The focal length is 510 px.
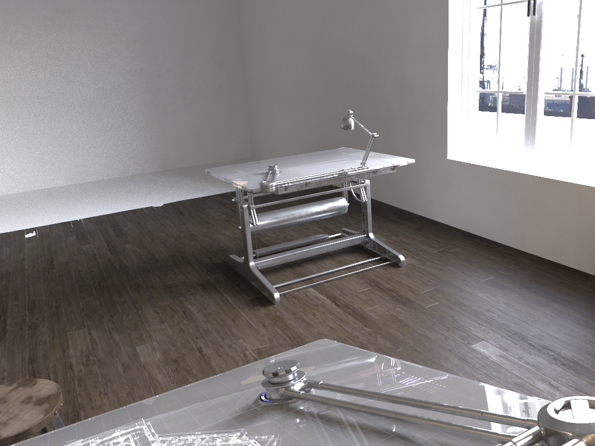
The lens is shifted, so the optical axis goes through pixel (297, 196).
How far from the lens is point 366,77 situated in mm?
5321

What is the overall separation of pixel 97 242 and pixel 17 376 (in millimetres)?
2157

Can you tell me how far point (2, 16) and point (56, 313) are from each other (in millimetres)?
4931

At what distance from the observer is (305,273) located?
378 centimetres

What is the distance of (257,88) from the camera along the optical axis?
788cm

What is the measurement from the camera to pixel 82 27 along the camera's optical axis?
23.1 ft

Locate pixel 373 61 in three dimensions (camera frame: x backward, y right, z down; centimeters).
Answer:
(-517, 77, -136)

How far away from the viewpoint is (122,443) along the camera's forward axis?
1.16 meters

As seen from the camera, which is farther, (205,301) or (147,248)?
(147,248)

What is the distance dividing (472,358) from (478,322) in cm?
39

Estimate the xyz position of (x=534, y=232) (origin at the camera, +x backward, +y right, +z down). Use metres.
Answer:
(-3.81, 1.76, 0.27)

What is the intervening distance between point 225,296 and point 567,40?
20.9ft

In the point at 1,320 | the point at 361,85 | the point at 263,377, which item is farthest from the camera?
the point at 361,85

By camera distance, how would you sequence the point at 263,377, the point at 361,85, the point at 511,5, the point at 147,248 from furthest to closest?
the point at 511,5, the point at 361,85, the point at 147,248, the point at 263,377

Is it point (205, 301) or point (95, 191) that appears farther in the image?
point (95, 191)

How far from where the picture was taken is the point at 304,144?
6.81 meters

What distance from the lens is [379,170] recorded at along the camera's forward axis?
11.5ft

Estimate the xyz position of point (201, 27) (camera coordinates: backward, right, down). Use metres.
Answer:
(-7.78, -1.44, -2.56)

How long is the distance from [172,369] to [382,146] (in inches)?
131

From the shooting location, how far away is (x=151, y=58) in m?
7.53

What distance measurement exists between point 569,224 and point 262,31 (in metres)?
5.15

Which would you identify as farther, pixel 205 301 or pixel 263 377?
pixel 205 301

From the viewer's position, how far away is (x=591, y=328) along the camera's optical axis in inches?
111
